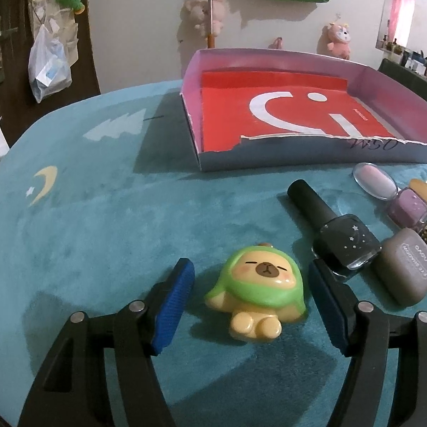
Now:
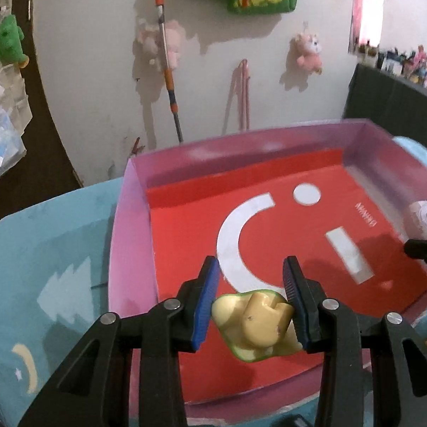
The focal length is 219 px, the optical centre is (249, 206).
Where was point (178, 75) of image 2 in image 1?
[220, 41]
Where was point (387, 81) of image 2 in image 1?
[408, 75]
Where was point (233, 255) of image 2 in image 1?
[261, 108]
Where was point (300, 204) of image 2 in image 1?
[311, 99]
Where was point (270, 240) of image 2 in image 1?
[287, 107]
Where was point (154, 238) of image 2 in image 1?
[203, 98]
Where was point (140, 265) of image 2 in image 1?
[196, 92]
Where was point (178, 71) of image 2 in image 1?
[220, 38]
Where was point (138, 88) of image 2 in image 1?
[180, 49]
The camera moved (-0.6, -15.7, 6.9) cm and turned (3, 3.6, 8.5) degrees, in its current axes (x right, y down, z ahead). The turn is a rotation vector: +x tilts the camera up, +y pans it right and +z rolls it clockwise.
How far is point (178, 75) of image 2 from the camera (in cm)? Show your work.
Same point in image 1: (220, 41)
Lens distortion: too large to triangulate
Depth by eye ~ 88.9 cm
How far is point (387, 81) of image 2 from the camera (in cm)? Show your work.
Same point in image 1: (408, 75)
Lens distortion: too large to triangulate
Depth by eye ~ 91.1 cm
